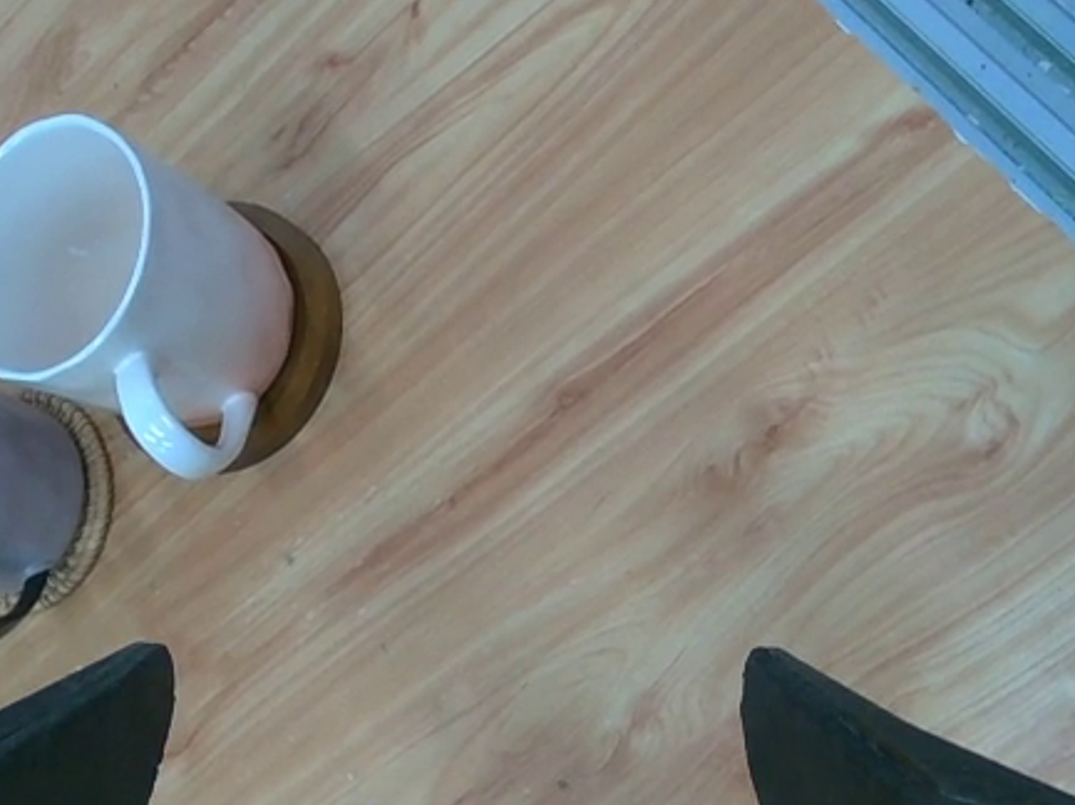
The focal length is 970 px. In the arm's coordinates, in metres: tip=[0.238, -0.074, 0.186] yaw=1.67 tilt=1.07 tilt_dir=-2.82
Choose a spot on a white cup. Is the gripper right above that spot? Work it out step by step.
White cup: at (184, 321)
Going straight down, the gripper lands at: (677, 686)
Offset right in the picture ≈ -0.140 m
Offset up in the picture ≈ 0.116 m
Picture right, in the arm's axes = (cos(yaw), sin(yaw)) = (cos(1.67), sin(1.67)) = (-0.099, 0.995)
Picture up, in the arm's axes = (-sin(yaw), cos(yaw)) = (-0.995, -0.099)
Move = offset right × picture right + offset up × picture up = -0.140 × (-0.099, 0.995) + 0.116 × (-0.995, -0.099) = (-0.102, -0.151) m
Goal = tip + move = (0.238, -0.074) + (-0.102, -0.151) = (0.136, -0.225) m
Distance to move = √((-0.102)² + (-0.151)²) = 0.182 m
Lined up (within 0.02 m)? 0.182 ≥ 0.02, so no
